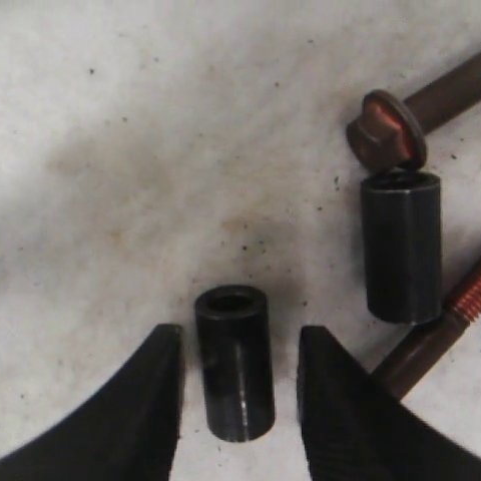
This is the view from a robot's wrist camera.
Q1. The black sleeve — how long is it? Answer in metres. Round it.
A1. 0.04

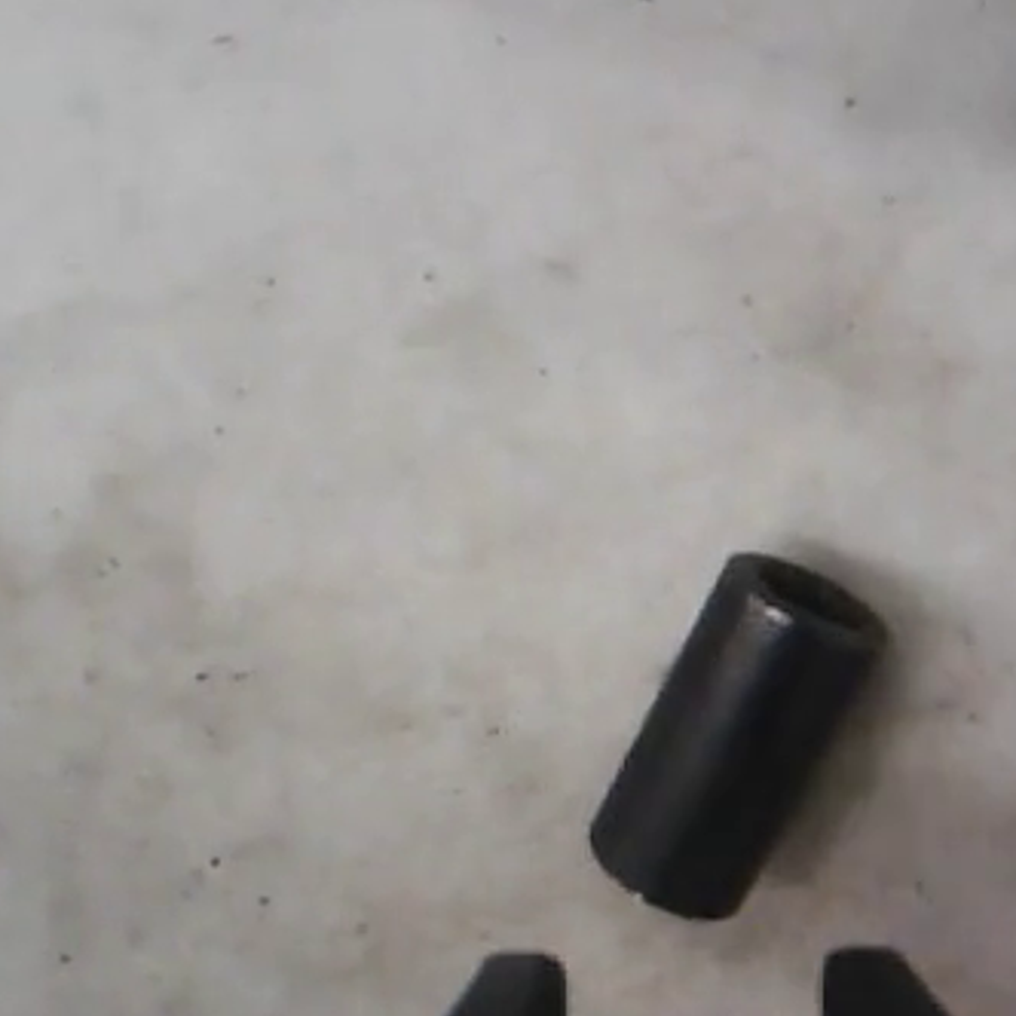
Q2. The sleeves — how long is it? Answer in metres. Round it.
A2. 0.04

